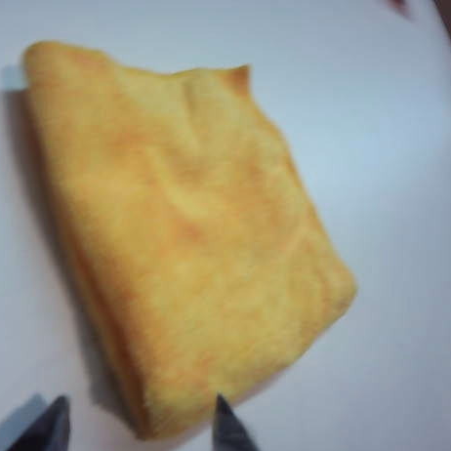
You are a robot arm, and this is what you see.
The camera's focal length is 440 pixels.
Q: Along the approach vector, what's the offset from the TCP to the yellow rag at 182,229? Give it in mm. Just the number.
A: 105
